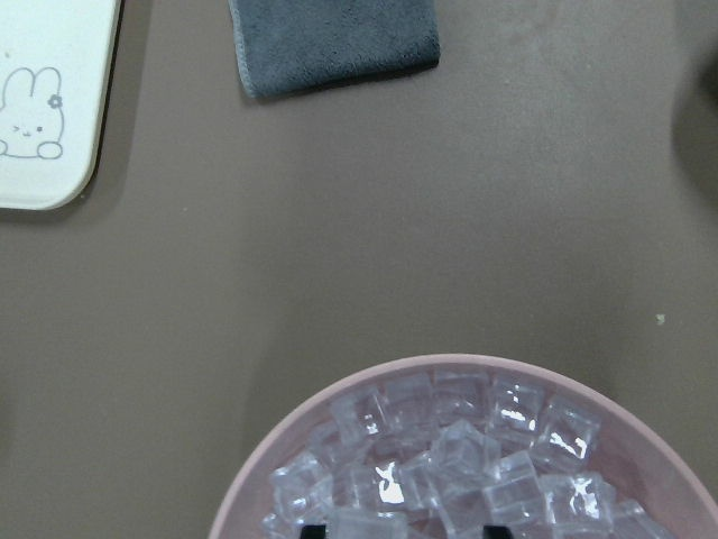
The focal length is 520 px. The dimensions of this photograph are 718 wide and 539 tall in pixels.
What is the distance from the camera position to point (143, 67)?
341 millimetres

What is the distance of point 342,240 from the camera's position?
1.009 ft

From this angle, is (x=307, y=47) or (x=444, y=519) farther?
(x=307, y=47)

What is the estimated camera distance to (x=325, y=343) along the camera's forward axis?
0.988 feet

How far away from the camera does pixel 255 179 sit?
1.049 feet

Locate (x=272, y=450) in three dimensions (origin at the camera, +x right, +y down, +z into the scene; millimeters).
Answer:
(-35, 73, 206)

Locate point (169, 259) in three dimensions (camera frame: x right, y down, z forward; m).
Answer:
(-0.118, -0.005, 0.320)

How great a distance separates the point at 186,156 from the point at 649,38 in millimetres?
285

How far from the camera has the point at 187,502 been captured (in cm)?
29.9

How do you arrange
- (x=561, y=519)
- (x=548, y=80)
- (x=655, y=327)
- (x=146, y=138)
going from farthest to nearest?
(x=146, y=138) > (x=548, y=80) > (x=655, y=327) > (x=561, y=519)

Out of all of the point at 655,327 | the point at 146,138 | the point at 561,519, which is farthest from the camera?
the point at 146,138

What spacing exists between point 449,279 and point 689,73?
0.179 m

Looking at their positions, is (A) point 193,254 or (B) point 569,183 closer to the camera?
(B) point 569,183

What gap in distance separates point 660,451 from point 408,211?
173mm

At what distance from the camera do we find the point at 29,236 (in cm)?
33.5

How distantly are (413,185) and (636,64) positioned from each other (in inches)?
5.72

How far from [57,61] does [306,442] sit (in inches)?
12.11

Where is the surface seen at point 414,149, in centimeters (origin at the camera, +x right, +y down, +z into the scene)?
(3.2, -7.0, 30.9)

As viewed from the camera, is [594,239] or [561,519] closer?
[561,519]

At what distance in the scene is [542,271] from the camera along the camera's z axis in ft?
0.951

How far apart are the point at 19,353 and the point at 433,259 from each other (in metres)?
0.265

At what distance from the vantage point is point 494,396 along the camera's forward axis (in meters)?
0.211

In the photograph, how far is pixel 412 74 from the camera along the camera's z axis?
0.315 m
